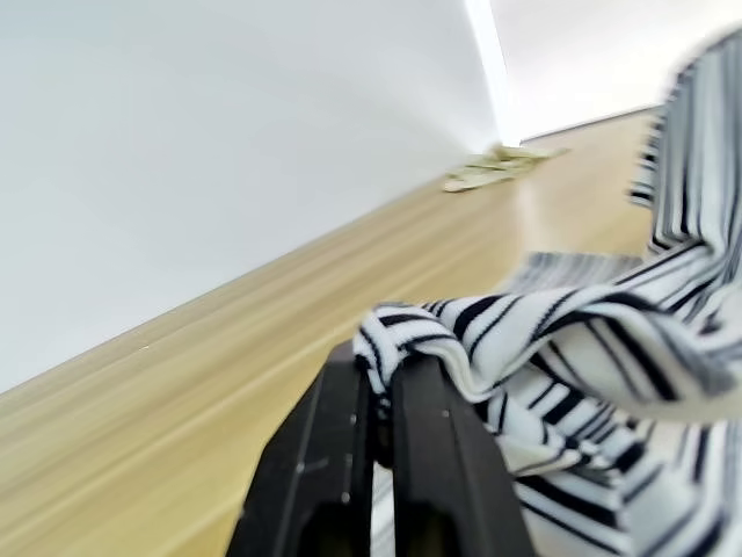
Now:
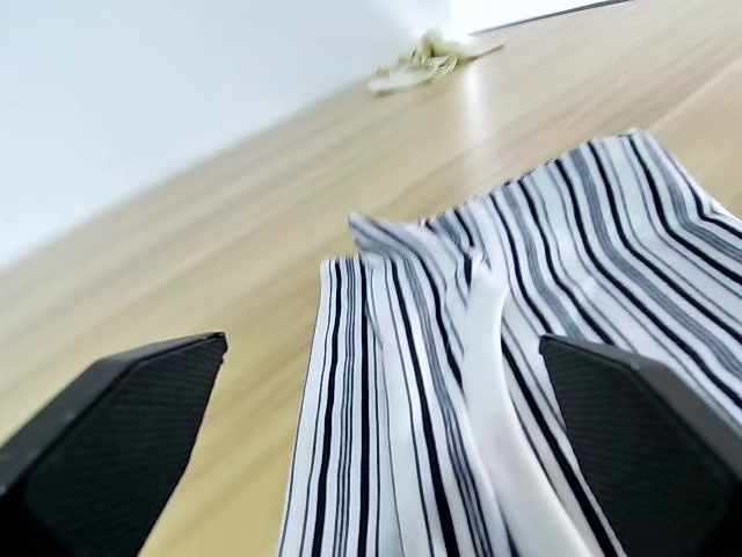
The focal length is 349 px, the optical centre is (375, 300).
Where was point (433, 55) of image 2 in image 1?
[504, 159]
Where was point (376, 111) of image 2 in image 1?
[462, 206]
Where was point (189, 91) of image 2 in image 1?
[301, 200]
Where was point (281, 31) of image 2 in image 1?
[373, 151]
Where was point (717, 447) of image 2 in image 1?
on the gripper
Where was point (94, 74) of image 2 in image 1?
[231, 190]
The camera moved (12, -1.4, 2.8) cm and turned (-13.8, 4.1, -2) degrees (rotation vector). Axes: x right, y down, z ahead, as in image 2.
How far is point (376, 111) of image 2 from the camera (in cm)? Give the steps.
Same point in image 1: (462, 206)
Lens distortion: small
Corrected for the turn = (462, 206) rotated by (13.8, -4.1, 2) degrees = (448, 113)
Disparity in x = 448 − 376 = 72 px
Pixels from centre = 448 − 375 = 73 px
Depth = (focal length × move right − pixels from centre × move ahead) ÷ disparity = (349 × 12 − 73 × 2.8) ÷ 72 = (4188 − 204.4) ÷ 72 = 3983.6 ÷ 72 = 55.3 cm
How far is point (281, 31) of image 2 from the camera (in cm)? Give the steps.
Same point in image 1: (373, 151)
Lens distortion: small
Corrected for the turn = (373, 151) rotated by (13.8, -4.1, 2) degrees = (353, 37)
Disparity in x = 353 − 281 = 72 px
Pixels from centre = 353 − 375 = -22 px
Depth = (focal length × move right − pixels from centre × move ahead) ÷ disparity = (349 × 12 − (-22) × 2.8) ÷ 72 = (4188 − (-61.6)) ÷ 72 = 4249.6 ÷ 72 = 59.0 cm
